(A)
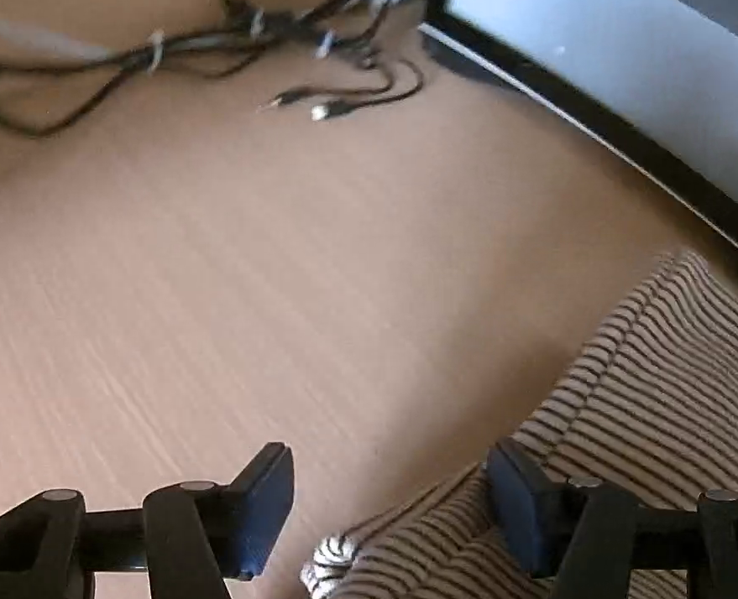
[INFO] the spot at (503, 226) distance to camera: 31 cm
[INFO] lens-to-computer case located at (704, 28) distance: 27 cm
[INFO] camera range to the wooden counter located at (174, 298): 24 cm
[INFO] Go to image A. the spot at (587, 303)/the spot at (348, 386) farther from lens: the spot at (587, 303)
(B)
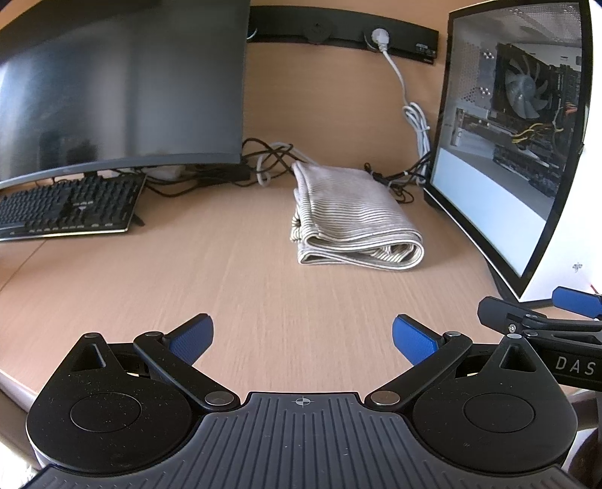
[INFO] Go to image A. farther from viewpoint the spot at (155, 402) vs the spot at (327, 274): the spot at (327, 274)
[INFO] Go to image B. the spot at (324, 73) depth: 49 cm
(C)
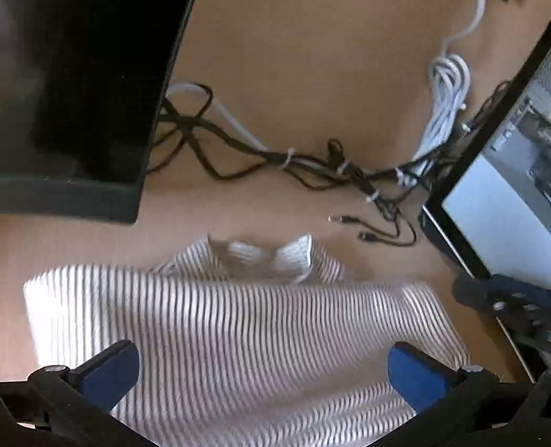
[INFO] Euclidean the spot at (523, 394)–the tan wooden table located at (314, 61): 35 cm
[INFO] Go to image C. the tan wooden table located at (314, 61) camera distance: 35 cm
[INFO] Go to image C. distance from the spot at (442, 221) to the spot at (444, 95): 15 cm
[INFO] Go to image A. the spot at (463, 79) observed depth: 40 cm
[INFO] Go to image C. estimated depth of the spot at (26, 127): 12 cm
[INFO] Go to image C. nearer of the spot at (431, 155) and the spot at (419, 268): the spot at (419, 268)
